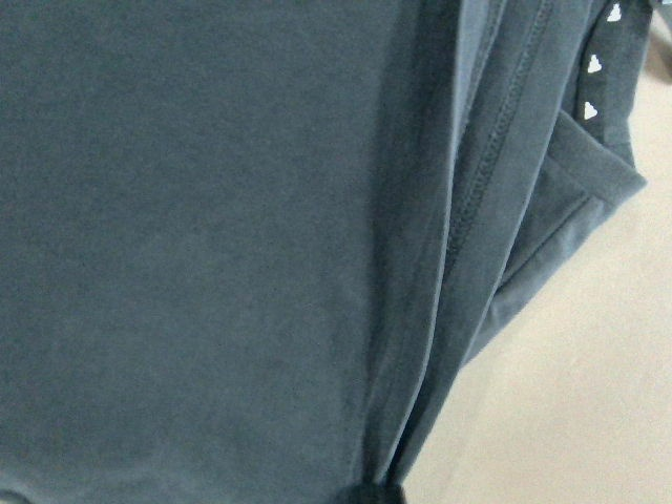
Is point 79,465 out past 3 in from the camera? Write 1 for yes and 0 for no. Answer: 1
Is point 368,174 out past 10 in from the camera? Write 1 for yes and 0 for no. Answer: 0
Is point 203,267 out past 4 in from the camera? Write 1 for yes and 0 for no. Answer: 1
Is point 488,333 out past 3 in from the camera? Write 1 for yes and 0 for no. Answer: 1
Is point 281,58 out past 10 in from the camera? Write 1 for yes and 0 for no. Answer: 0
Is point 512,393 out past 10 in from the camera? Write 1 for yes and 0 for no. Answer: 0
